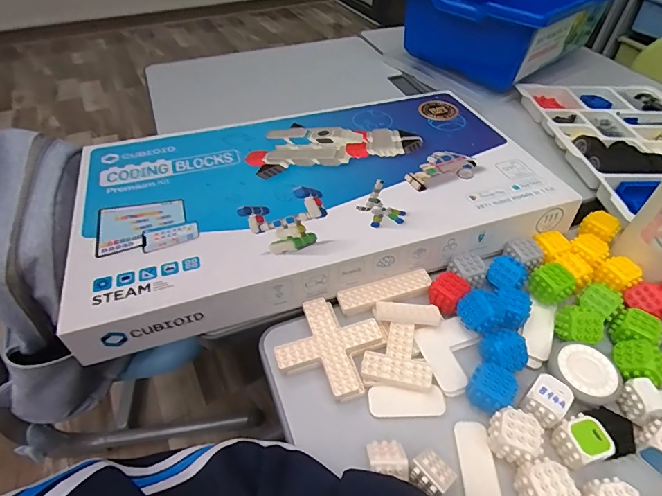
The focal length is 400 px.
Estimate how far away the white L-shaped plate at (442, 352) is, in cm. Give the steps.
Edges: (426, 326), (462, 393)
Actual size ≈ 7.3 cm
Apparent size = √((462 − 426)² + (393 − 326)²) = 76 px
Distance = focal length × actual size / apparent size = 400 × 7.3 / 76 = 38.4 cm
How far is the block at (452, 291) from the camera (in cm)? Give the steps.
Edges: (463, 278), (440, 313)
Actual size ≈ 4.3 cm
Apparent size = √((463 − 440)² + (313 − 278)²) = 42 px
Distance = focal length × actual size / apparent size = 400 × 4.3 / 42 = 41.0 cm
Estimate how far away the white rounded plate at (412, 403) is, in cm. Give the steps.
Edges: (368, 402), (445, 401)
Actual size ≈ 6.9 cm
Apparent size = √((445 − 368)² + (402 − 401)²) = 77 px
Distance = focal length × actual size / apparent size = 400 × 6.9 / 77 = 35.8 cm
